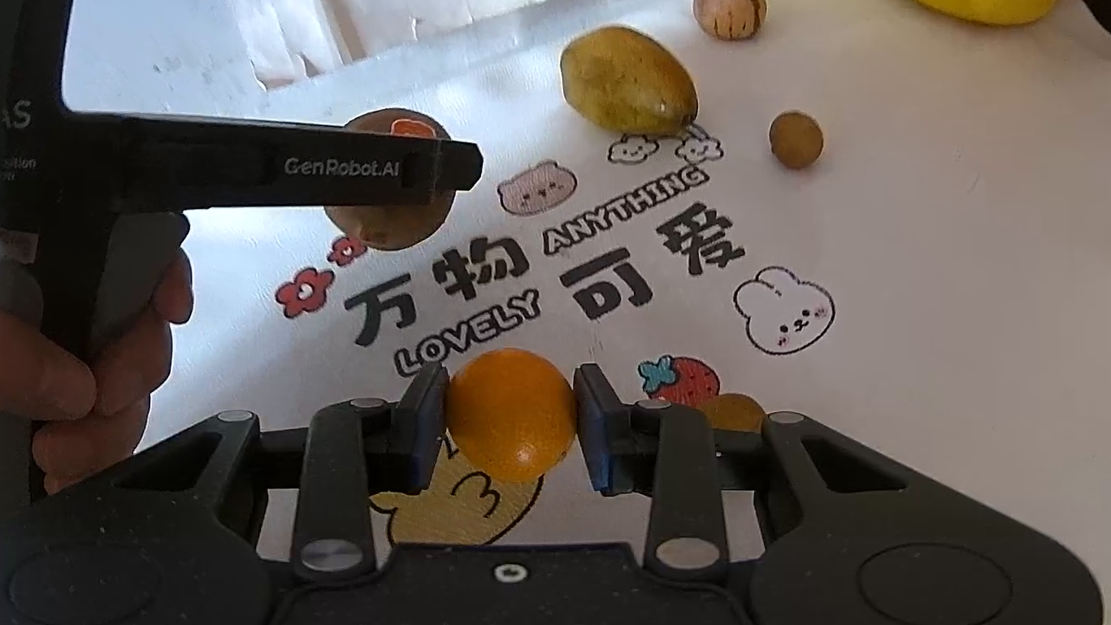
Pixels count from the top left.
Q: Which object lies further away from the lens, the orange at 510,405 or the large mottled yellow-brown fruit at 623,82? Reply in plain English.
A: The large mottled yellow-brown fruit, by depth.
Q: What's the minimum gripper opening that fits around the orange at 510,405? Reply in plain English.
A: I'd estimate 2.8 centimeters.
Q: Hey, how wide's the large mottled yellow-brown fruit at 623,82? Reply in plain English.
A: Around 6.5 centimeters across.
